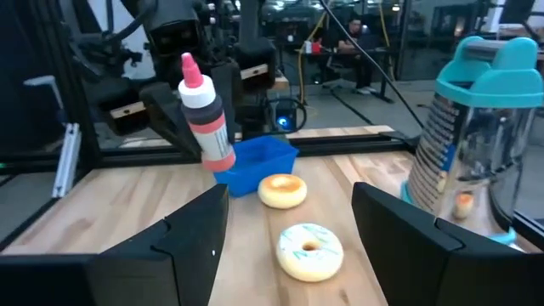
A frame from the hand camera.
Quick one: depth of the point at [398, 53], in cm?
~456 centimeters.
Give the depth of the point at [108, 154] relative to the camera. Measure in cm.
~63 centimeters.
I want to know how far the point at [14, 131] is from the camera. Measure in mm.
~2487 millimeters.
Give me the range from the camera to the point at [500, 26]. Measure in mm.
~3311 millimeters.
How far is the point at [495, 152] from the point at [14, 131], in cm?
~337 centimeters.
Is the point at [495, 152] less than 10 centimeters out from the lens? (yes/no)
No.
